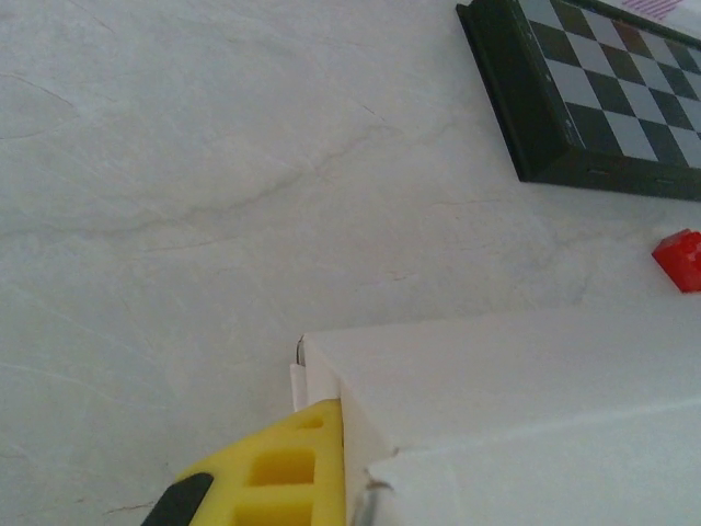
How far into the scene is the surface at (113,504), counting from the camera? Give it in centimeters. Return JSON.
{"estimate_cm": 14.4}

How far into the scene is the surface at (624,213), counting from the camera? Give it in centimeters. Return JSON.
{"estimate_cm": 34.1}

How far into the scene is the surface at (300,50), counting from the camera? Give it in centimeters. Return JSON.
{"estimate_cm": 26.9}

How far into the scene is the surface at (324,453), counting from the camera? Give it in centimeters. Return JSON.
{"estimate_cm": 6.9}

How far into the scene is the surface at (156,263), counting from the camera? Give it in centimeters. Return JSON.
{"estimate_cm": 18.2}

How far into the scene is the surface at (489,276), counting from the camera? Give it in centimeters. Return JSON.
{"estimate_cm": 25.4}

